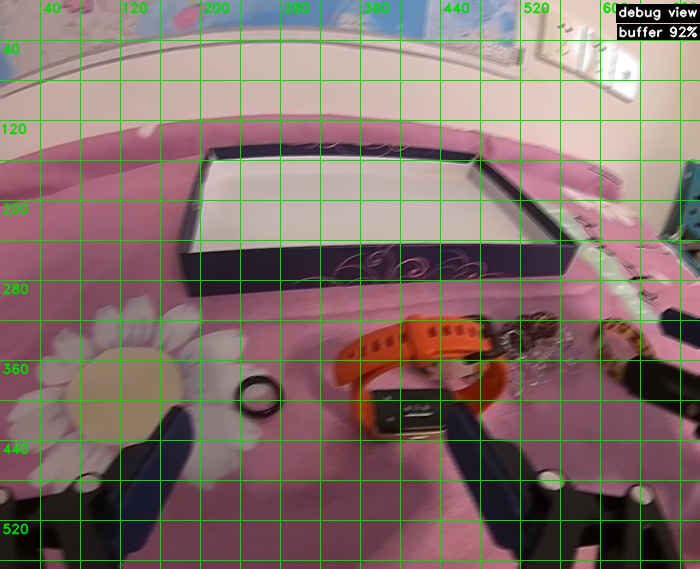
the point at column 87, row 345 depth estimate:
16 centimeters
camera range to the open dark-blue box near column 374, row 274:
22 centimeters
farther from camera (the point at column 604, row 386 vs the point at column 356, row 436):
the point at column 604, row 386
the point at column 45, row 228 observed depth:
24 centimeters
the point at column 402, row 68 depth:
38 centimeters
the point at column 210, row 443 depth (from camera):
13 centimeters
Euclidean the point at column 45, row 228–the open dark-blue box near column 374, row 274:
30 centimeters
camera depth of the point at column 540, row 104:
44 centimeters
